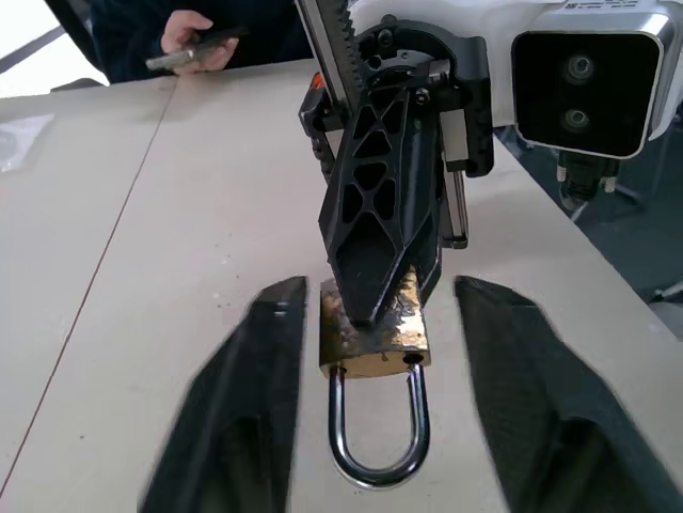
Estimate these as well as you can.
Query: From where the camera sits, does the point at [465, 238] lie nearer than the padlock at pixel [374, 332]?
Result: no
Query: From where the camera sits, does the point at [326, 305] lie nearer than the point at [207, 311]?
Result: yes
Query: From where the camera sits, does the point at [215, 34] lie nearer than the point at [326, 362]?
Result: no
